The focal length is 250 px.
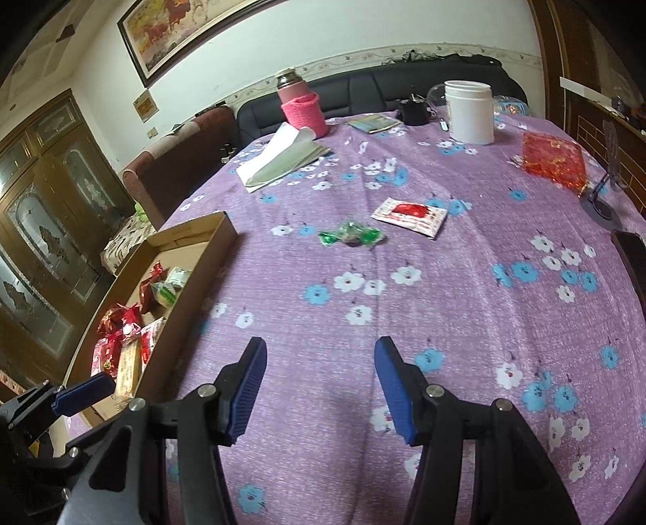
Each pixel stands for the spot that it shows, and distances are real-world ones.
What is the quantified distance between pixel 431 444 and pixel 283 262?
22.4cm

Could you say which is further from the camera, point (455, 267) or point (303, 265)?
point (303, 265)

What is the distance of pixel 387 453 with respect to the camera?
0.382ft

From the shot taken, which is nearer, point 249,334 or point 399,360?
point 399,360

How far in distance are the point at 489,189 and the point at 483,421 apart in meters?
0.28

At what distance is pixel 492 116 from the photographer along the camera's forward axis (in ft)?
0.87

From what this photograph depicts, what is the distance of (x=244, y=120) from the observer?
138.3 cm

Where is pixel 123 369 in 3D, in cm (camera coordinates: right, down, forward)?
(-22.1, 10.4, 20.2)

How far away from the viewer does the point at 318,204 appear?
303 mm

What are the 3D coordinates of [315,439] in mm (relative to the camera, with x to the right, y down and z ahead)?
(-2, 103, 135)

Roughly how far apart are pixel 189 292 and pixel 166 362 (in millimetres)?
75

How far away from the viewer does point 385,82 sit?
1019mm

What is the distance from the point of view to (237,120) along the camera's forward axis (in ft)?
4.61

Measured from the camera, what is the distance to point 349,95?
112.6 cm

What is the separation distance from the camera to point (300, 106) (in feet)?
1.42

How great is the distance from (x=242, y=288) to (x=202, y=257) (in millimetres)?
58

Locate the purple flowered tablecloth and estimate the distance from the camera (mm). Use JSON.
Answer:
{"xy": [444, 283], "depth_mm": 181}

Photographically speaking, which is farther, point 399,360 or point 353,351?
point 353,351
